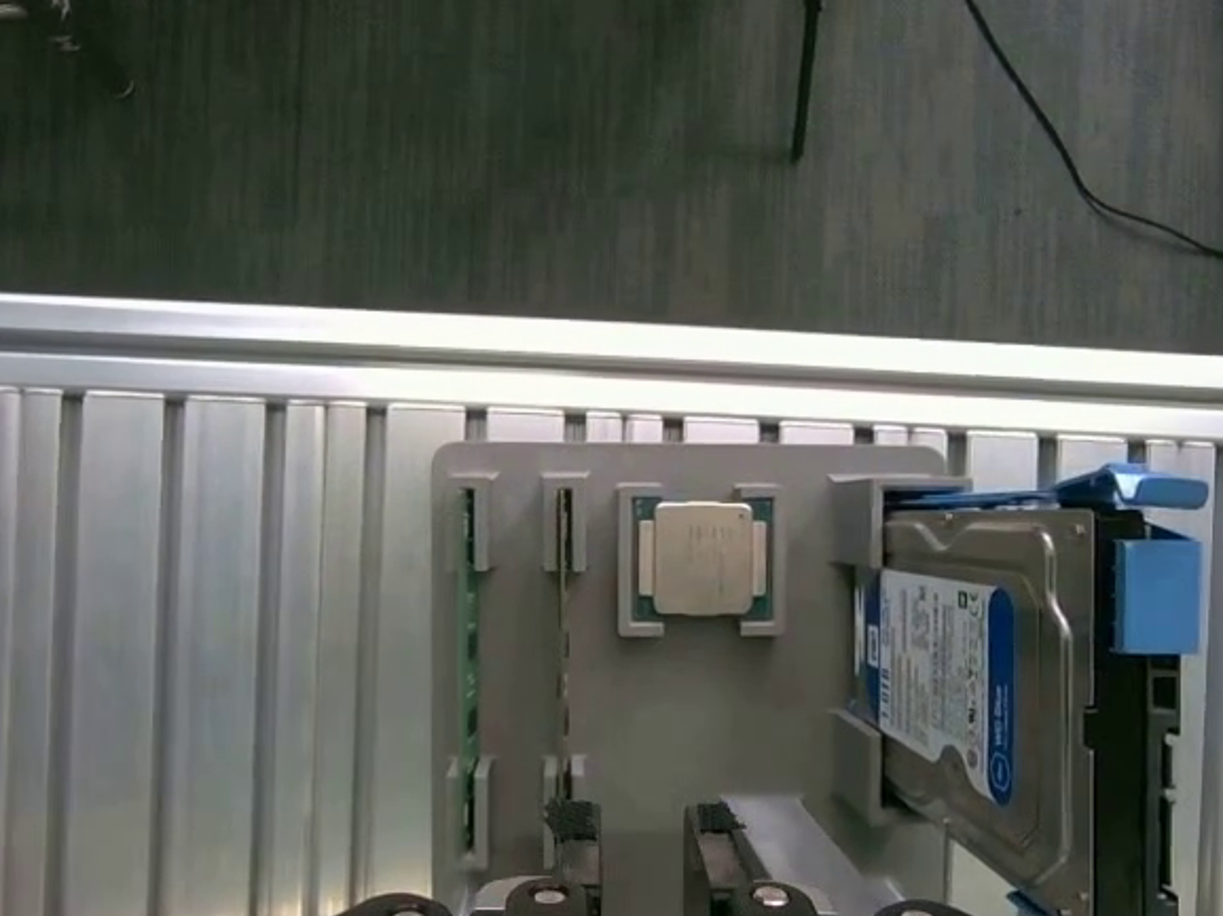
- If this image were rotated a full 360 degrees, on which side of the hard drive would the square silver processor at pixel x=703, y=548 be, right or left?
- left
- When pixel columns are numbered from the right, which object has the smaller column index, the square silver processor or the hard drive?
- the hard drive
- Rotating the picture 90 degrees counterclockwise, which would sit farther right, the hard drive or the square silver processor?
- the hard drive
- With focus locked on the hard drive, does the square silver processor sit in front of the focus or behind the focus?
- behind the focus
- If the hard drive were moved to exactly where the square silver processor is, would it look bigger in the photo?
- no
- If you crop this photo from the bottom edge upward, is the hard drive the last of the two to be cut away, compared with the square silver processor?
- no
